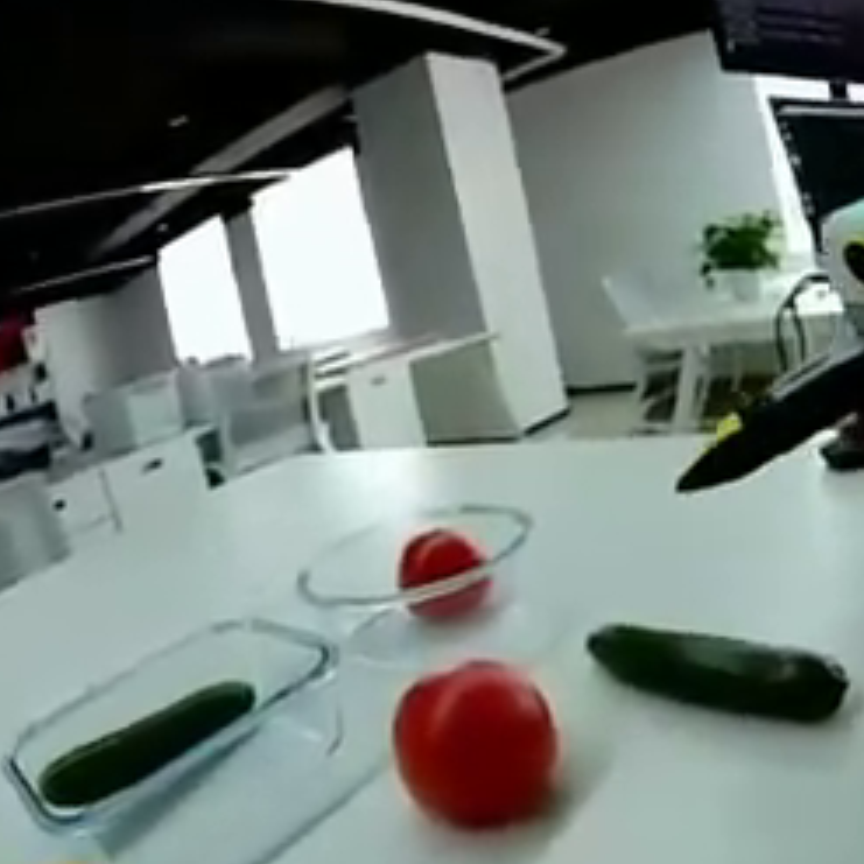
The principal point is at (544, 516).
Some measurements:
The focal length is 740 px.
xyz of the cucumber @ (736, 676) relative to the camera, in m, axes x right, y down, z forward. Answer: [0.094, 0.080, 0.354]
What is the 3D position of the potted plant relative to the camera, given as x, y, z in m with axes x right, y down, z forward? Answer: [0.743, -1.067, 2.697]
